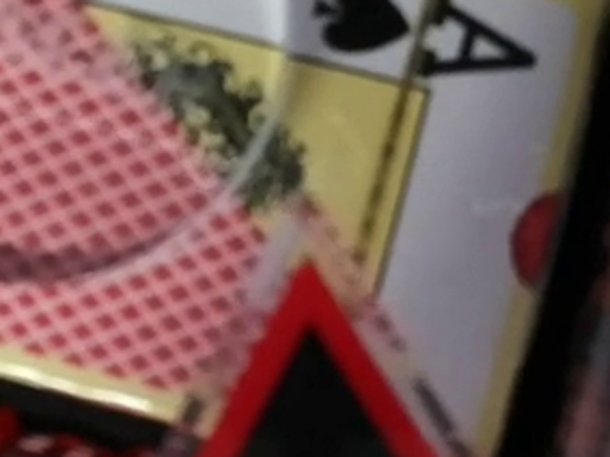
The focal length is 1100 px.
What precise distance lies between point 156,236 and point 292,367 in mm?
48

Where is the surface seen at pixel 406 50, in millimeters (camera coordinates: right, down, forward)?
(12, -21, 131)

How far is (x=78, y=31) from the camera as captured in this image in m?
0.128

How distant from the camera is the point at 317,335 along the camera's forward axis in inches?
3.30

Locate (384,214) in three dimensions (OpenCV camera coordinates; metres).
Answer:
(0.009, -0.002, 0.130)

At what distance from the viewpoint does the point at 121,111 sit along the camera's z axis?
128mm

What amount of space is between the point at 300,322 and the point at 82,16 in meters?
0.061

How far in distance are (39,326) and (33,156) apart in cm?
2.1

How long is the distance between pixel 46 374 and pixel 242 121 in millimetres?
39

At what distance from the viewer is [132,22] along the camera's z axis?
0.419ft

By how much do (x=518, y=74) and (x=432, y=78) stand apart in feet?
0.034

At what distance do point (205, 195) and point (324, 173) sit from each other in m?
0.014

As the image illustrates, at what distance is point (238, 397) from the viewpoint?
0.273 ft

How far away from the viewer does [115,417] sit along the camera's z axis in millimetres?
136

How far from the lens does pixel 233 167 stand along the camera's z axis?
0.418 ft

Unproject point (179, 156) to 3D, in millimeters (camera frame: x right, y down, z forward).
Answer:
(-15, -8, 127)

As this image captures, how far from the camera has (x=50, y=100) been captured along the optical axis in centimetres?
12.8

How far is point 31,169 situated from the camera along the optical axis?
0.421 ft
